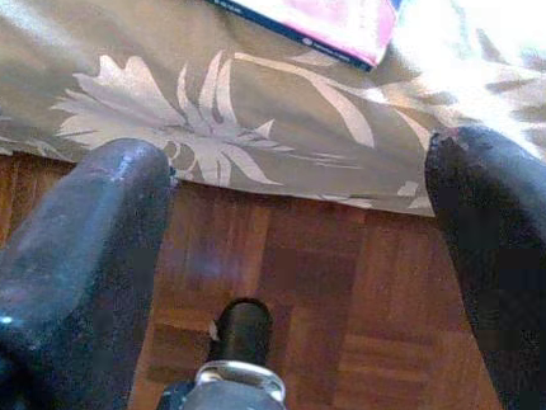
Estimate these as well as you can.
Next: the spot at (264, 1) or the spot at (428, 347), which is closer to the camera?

the spot at (264, 1)

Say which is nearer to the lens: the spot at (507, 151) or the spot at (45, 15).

the spot at (507, 151)

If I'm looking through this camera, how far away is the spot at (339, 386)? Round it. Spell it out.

sixty-nine centimetres

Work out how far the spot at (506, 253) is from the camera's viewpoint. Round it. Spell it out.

seven centimetres

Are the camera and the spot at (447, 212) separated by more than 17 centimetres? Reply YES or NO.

NO

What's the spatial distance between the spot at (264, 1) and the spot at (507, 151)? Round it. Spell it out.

twenty-two centimetres

